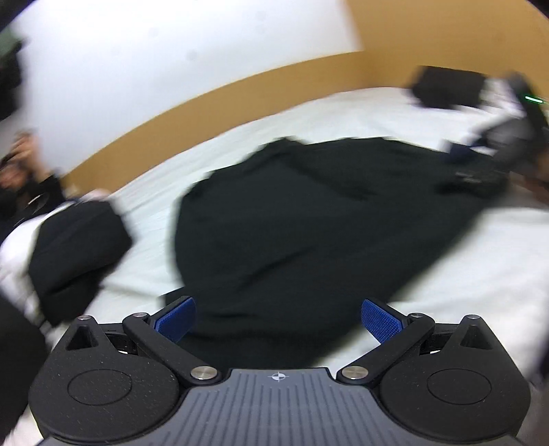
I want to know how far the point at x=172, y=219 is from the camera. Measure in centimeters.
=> It's about 49.0 centimeters away.
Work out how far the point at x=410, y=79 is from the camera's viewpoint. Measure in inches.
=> The depth is 34.0 inches.
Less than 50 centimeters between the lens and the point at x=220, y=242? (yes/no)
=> Yes.
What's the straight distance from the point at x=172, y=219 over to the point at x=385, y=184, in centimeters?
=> Around 39.4 centimeters.
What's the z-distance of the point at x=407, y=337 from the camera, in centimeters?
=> Roughly 7.7 centimeters.
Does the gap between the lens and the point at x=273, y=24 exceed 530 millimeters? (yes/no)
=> Yes.
